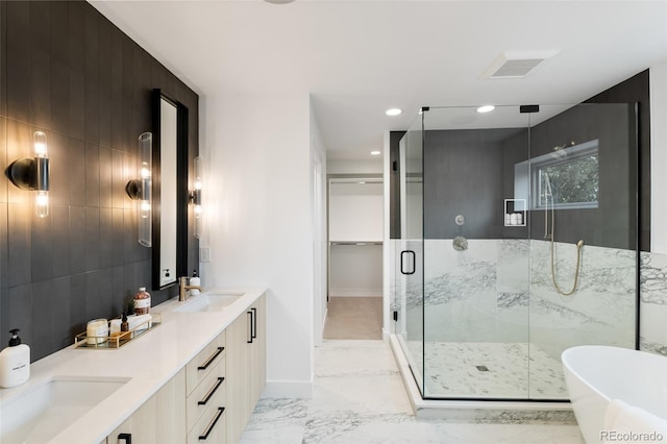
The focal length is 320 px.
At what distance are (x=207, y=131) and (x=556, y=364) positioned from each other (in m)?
3.56

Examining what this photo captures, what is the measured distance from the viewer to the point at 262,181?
8.69 feet

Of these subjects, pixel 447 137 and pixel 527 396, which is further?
pixel 447 137

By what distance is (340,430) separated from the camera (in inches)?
87.3

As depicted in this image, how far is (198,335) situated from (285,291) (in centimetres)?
115

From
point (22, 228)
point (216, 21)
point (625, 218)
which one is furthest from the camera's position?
point (625, 218)

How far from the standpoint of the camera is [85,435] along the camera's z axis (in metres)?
0.81

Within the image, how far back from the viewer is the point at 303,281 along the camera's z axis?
2.64 metres

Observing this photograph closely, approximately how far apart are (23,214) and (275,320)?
1804 millimetres

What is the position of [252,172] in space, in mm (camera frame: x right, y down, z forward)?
(-672, -412, 2652)

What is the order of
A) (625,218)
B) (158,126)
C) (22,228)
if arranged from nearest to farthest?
(22,228) < (158,126) < (625,218)

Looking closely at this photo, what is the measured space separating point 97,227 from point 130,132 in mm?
617

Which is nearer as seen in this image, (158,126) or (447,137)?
(158,126)

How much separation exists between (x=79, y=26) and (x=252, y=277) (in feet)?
6.15

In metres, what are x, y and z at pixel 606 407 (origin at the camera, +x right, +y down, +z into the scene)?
(1.39, 0.94, 1.62)

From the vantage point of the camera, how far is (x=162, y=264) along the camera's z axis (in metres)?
2.13

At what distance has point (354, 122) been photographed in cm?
345

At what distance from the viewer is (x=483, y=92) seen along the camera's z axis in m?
2.67

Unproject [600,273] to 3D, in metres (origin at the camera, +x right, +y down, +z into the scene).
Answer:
(2.22, 0.43, 2.65)

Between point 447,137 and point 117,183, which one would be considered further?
point 447,137

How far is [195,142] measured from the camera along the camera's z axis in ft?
8.68

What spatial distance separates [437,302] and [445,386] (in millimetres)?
702

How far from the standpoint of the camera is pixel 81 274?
150cm
